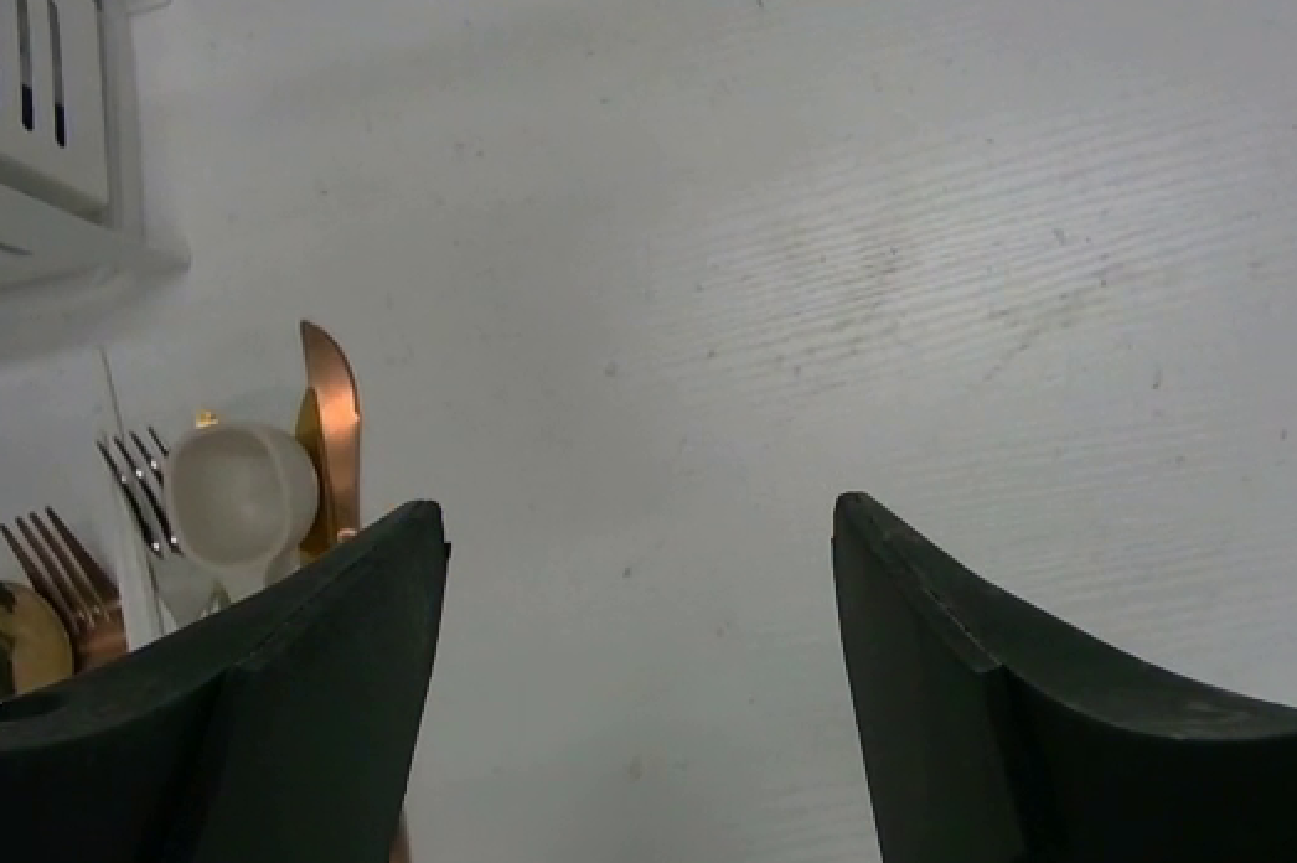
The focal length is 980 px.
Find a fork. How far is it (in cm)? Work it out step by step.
Location: (63, 571)
Opposite edges: (46, 598), (100, 568)
Size in the image = √((100 − 46)² + (598 − 568)²) = 62 px
Physical size ≈ 2.2 cm
Depth = focal length × physical size ÷ size in the image = 980 × 2.2 ÷ 62 = 34.8 cm
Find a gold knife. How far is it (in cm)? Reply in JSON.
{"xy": [328, 420], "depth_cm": 32.5}
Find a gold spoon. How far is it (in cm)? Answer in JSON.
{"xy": [13, 638], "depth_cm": 31.7}
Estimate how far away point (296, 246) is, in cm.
33.5
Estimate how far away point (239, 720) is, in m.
0.08
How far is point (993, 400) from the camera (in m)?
0.30
